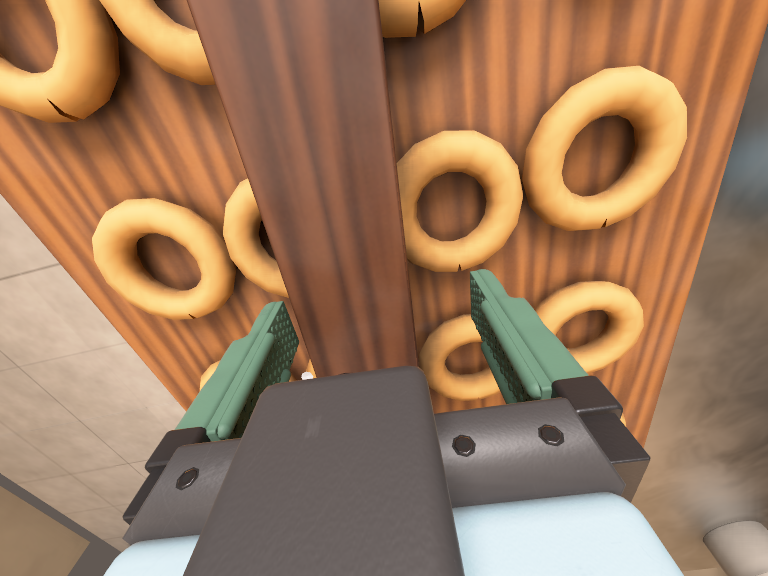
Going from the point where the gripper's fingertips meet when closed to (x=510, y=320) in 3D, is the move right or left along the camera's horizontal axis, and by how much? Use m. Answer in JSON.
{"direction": "right", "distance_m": 0.049}

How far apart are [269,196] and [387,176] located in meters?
0.049

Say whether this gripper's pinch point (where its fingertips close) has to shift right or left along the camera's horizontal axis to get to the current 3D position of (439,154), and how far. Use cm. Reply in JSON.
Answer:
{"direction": "right", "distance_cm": 3.3}

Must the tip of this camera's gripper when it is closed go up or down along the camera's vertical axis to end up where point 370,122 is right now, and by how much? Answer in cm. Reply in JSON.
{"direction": "up", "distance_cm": 7.2}

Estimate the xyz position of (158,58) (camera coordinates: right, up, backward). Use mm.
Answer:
(-107, 109, -142)

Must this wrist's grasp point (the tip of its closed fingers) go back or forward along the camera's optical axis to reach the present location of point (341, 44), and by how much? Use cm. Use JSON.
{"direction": "back", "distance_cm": 5.9}

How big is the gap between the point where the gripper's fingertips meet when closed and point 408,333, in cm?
2.0

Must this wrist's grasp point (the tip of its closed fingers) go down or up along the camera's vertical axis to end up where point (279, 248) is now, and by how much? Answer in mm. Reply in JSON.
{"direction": "up", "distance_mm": 28}

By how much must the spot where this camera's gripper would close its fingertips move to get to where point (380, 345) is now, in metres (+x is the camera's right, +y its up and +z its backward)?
(0.001, -0.020, -0.004)

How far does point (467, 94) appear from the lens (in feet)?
0.548

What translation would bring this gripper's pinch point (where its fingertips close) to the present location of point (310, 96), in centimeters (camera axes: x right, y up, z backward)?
(-2.4, 7.9, 5.2)

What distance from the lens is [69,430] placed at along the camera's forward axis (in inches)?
64.42

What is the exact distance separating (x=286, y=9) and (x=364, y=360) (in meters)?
0.149

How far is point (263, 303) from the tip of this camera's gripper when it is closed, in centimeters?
11.7

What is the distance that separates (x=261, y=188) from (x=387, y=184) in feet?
0.167

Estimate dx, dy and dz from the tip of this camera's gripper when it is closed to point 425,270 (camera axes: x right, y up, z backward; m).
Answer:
(0.033, 0.024, -0.062)

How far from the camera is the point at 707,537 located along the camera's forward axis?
49.4cm

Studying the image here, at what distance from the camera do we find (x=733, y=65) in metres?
0.162

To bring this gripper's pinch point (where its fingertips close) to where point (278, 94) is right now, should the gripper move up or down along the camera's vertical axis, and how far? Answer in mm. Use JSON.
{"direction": "up", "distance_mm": 79}

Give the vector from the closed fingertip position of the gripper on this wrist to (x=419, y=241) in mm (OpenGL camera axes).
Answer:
(25, 40, -30)
